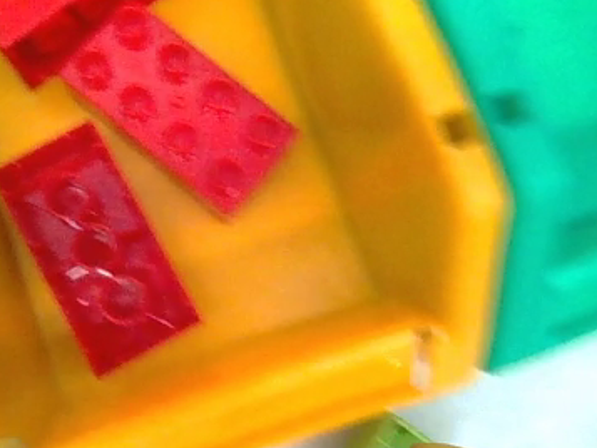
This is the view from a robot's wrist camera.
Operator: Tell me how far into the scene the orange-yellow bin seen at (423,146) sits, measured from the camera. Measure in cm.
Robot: approx. 13.7 cm
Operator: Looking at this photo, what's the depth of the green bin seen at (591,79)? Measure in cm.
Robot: approx. 22.1 cm
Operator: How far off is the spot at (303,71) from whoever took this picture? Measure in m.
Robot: approx. 0.193 m
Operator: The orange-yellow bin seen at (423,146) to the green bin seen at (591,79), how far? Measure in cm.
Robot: approx. 11.1 cm
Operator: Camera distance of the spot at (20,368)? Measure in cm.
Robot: approx. 15.5 cm
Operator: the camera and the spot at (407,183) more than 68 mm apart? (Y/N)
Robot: Y
